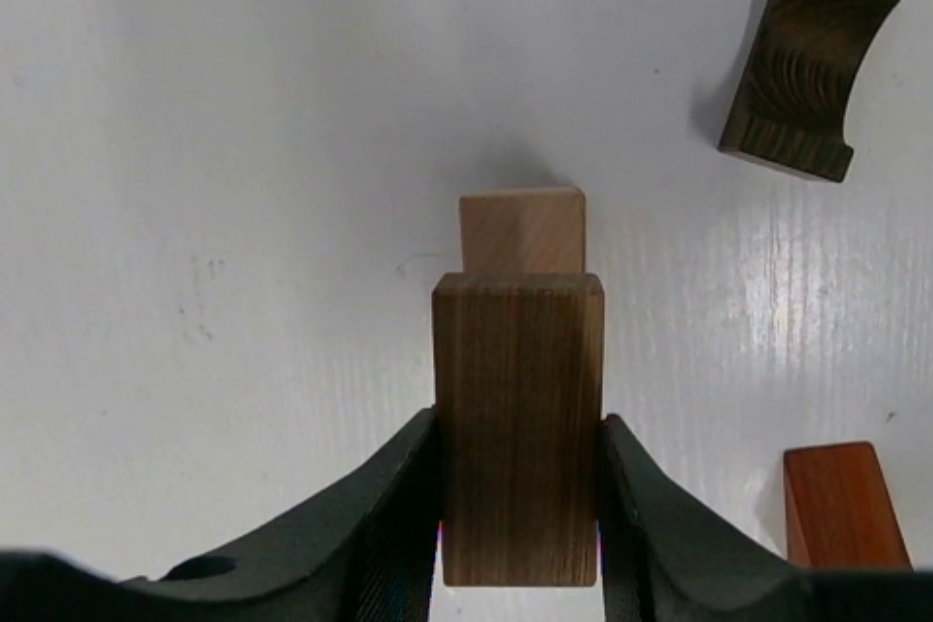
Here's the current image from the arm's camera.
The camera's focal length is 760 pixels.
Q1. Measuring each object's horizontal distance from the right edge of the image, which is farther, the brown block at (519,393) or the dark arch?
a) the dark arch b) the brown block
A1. b

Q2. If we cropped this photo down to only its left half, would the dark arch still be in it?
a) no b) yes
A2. a

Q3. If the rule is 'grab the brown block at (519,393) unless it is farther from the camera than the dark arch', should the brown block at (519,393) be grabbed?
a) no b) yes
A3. b

